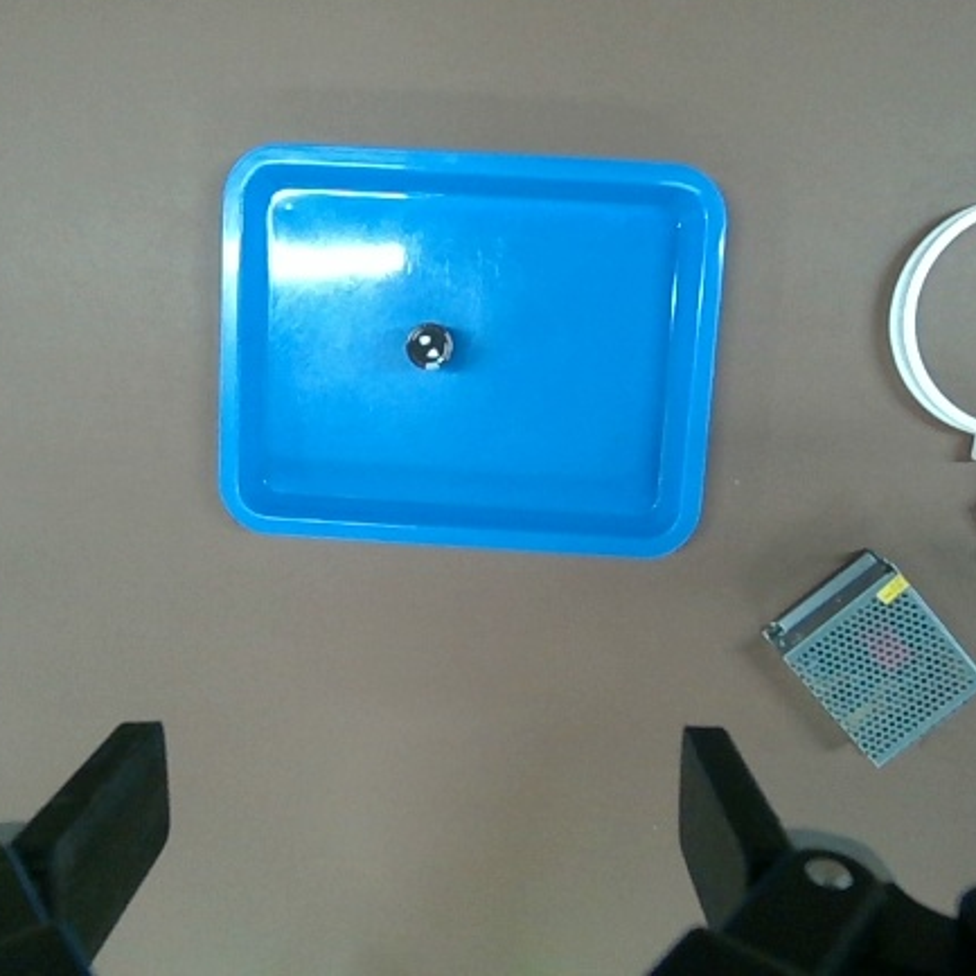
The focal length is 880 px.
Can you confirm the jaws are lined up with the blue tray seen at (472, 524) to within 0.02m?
No
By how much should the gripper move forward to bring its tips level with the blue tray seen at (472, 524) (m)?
It's 0.446m.
